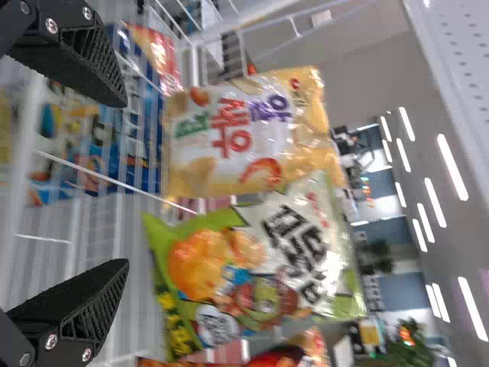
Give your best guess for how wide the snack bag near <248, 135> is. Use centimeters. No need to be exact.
I'd say 21 cm.

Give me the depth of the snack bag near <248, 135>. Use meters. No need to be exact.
0.36 m, roughly.

